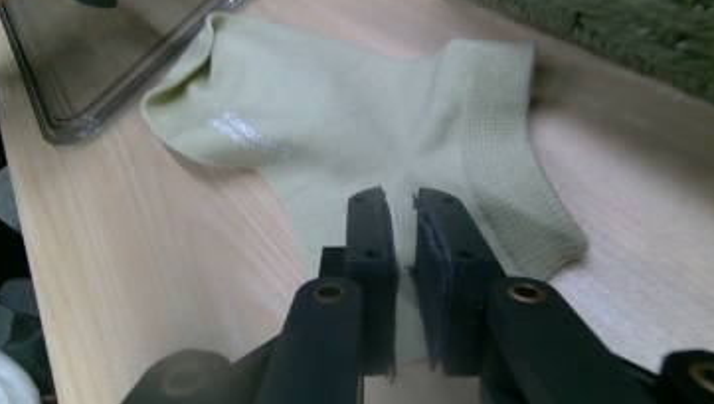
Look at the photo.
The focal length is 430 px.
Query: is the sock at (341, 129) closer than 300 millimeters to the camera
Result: Yep.
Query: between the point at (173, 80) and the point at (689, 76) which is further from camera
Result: The point at (173, 80).
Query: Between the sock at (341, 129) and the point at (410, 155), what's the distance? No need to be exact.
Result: 36 millimeters.
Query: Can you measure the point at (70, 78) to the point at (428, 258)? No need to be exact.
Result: 258 millimeters.
